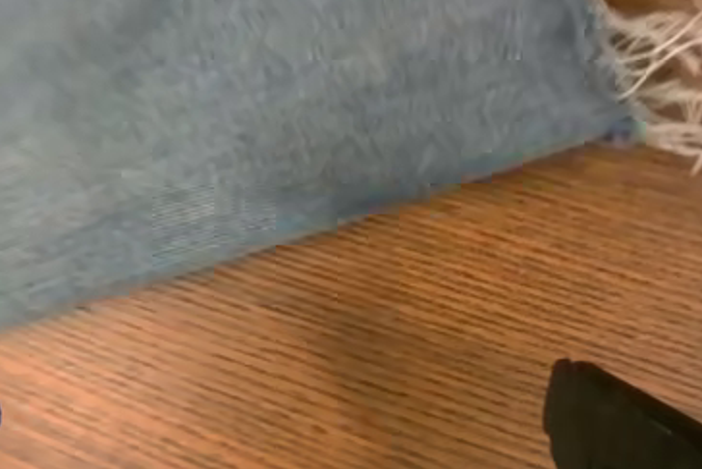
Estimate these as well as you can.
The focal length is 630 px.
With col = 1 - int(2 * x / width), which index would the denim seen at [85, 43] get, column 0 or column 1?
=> column 1
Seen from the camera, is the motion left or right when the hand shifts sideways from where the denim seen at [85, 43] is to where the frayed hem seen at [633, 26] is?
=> right
